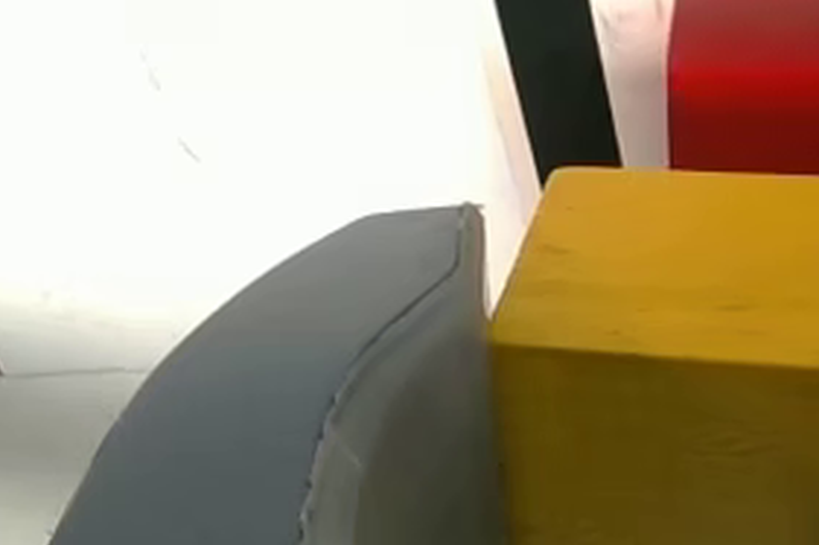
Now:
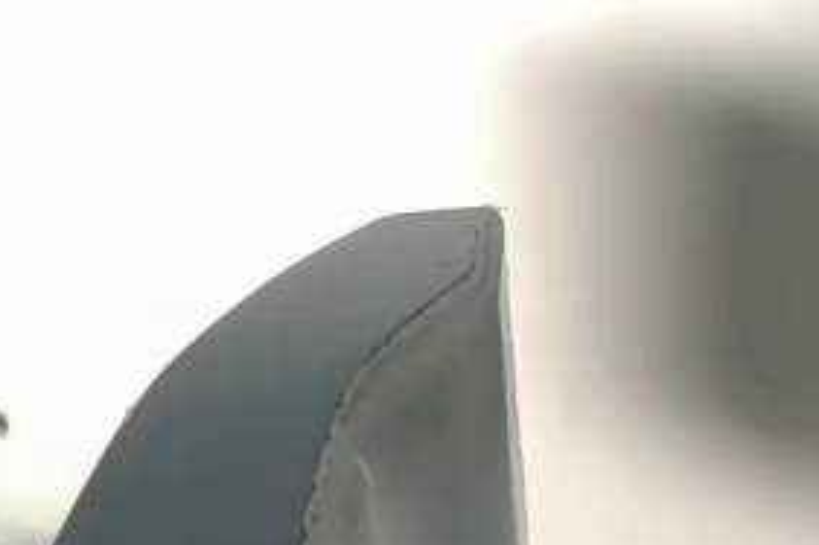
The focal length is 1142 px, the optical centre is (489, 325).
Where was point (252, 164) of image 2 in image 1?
out of view
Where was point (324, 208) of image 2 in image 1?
out of view
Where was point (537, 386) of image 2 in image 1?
out of view
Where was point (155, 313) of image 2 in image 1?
out of view
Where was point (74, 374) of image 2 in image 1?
out of view
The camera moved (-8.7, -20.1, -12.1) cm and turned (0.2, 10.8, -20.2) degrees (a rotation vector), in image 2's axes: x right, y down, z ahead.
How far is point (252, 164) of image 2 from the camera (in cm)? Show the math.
In image 1: out of view, so can't triangulate
Depth ≈ 26.1 cm
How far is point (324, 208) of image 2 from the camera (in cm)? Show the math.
In image 1: out of view, so can't triangulate
Depth ≈ 26.3 cm
